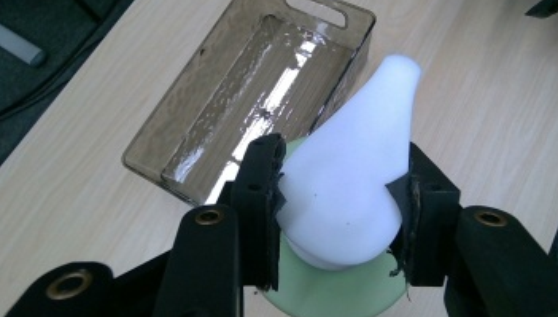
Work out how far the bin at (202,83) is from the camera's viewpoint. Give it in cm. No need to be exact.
about 40 cm
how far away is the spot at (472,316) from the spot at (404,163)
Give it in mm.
about 40 mm
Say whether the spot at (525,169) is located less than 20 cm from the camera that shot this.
no
